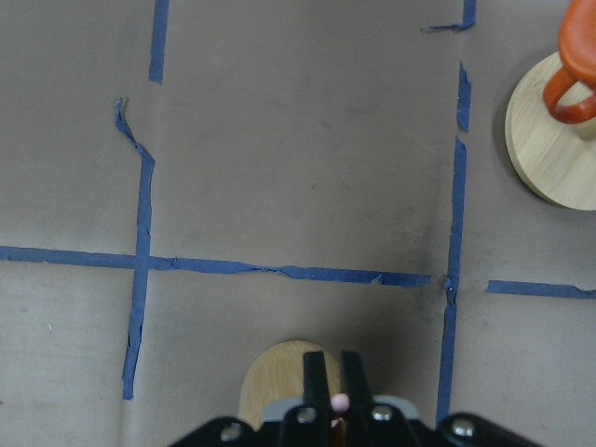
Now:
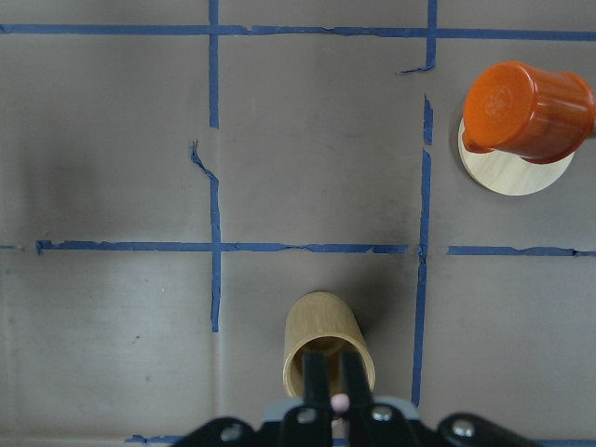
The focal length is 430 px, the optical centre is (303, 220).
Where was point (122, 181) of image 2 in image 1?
[3, 151]
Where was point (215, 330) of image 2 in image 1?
[128, 396]
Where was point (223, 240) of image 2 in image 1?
[153, 253]
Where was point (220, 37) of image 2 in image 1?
out of view
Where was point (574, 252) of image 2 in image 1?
out of view
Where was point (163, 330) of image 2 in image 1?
[43, 392]
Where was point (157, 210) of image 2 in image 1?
[54, 200]
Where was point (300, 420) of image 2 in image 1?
on the gripper
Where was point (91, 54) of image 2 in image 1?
out of view
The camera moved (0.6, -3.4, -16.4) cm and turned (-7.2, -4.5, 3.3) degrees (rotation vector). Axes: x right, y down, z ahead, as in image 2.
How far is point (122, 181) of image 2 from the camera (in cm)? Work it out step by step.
Match in image 1: (3, 151)
Lens distortion: small
With the camera's turn undone = (3, 151) rotated by (7.2, 4.5, -3.3) degrees = (39, 115)
Disparity in x = 39 - 122 = -83 px
Pixels from centre = 39 - 303 = -264 px
Depth = (focal length × move right - pixels from centre × move ahead) / disparity = (430 × 0.6 - (-264) × (-16.4)) / (-83) = (258 - 4329.6) / (-83) = -4071.6 / (-83) = 49.1 cm
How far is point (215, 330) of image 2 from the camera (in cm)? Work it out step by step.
Match in image 1: (128, 396)
Lens distortion: small
With the camera's turn undone = (128, 396) rotated by (7.2, 4.5, -3.3) degrees = (181, 340)
Disparity in x = 181 - 215 = -34 px
Pixels from centre = 181 - 303 = -122 px
Depth = (focal length × move right - pixels from centre × move ahead) / disparity = (430 × 0.6 - (-122) × (-16.4)) / (-34) = (258 - 2000.8) / (-34) = -1742.8 / (-34) = 51.3 cm
